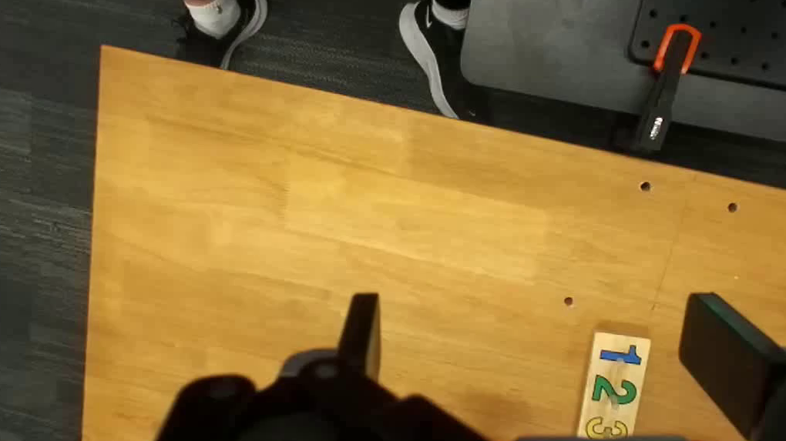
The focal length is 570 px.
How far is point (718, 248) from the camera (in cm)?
53.0
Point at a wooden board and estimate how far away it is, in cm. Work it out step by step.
Location: (619, 353)
Endpoints: (586, 382), (641, 393)
Apparent size = sqrt((641 - 586)^2 + (393 - 382)^2) = 56 px
Real size: about 5.4 cm
Distance = focal length * real size / apparent size = 570 * 5.4 / 56 = 55.0 cm
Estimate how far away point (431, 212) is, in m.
0.57
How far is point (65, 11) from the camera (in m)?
1.38
